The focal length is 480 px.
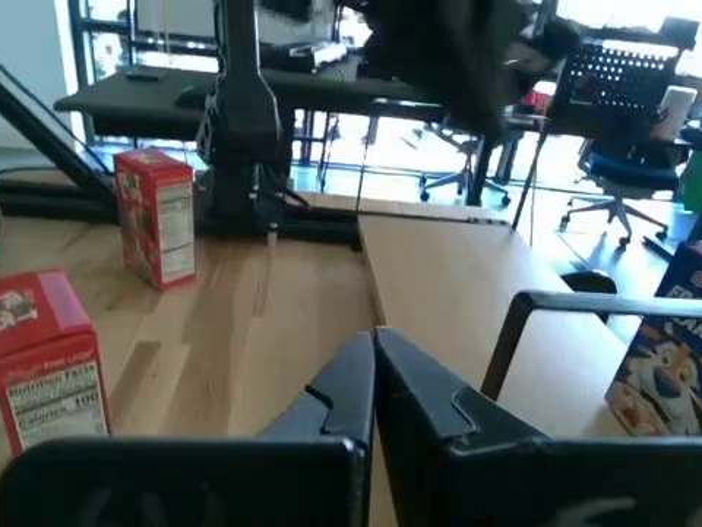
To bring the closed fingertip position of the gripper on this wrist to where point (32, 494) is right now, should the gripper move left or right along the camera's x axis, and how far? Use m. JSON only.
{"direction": "left", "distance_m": 0.030}

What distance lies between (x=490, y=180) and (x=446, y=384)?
3.77m

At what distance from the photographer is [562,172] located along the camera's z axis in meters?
3.61

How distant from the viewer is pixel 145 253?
45.3cm

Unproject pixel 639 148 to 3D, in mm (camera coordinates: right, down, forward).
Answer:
(1396, -556, 2344)

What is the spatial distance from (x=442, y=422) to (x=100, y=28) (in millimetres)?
3907

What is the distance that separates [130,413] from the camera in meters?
0.32

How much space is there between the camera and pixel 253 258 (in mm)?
540

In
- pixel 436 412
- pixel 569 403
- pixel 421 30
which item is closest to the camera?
pixel 436 412

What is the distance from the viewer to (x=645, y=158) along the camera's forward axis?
118.71 inches

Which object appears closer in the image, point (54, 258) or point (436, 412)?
point (436, 412)

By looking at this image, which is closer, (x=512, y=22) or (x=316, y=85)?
(x=512, y=22)

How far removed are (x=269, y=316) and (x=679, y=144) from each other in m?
2.52

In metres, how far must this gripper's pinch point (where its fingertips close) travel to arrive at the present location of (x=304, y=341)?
0.32

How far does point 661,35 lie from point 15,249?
2.23m

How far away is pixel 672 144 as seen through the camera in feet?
7.44

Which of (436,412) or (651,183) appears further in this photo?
(651,183)

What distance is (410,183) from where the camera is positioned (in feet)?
11.87

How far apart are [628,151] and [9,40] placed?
3788mm

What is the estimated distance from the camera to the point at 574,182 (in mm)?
3636

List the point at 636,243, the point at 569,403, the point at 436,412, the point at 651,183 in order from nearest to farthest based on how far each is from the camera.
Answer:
1. the point at 436,412
2. the point at 569,403
3. the point at 651,183
4. the point at 636,243

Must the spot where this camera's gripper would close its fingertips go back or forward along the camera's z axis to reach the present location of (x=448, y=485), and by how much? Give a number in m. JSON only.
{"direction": "back", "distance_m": 0.051}

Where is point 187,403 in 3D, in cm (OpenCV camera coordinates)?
(-11.7, 10.0, 33.4)

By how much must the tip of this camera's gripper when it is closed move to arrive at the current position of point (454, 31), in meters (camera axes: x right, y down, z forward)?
(0.040, -0.121, 0.101)

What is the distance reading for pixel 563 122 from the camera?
212.0cm

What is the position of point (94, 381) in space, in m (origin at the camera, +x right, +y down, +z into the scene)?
(-0.122, 0.056, 0.218)

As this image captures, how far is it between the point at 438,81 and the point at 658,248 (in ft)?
11.52
